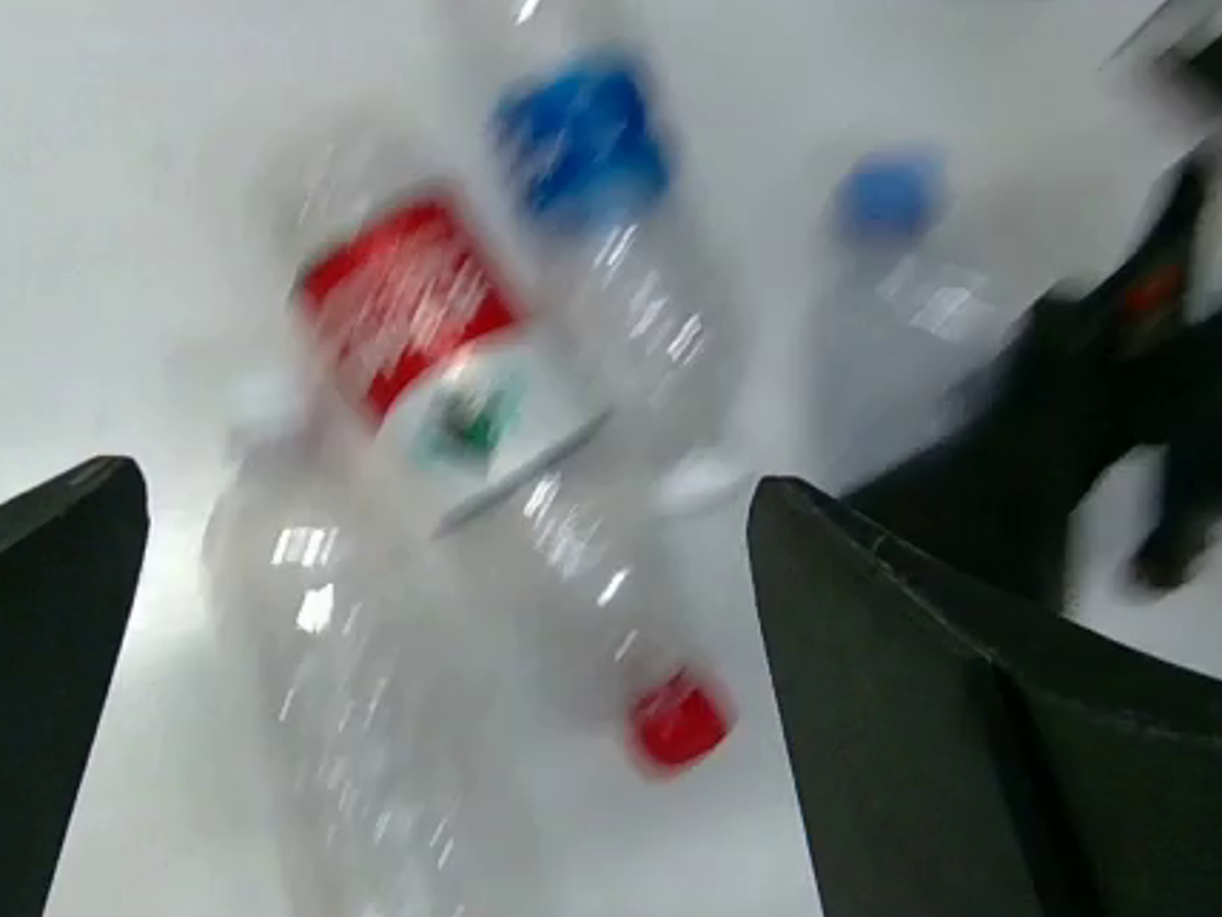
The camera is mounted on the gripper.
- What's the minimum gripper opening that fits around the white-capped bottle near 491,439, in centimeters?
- Something like 6.7 centimeters.
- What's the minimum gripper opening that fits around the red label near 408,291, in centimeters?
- Something like 5.8 centimeters.
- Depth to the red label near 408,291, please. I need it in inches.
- 13.4 inches from the camera.
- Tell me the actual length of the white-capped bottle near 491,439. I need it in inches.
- Probably 9.6 inches.
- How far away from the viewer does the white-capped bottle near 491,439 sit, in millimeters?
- It's roughly 327 millimeters from the lens.
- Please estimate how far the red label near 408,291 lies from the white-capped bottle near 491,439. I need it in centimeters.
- It's about 5.2 centimeters.
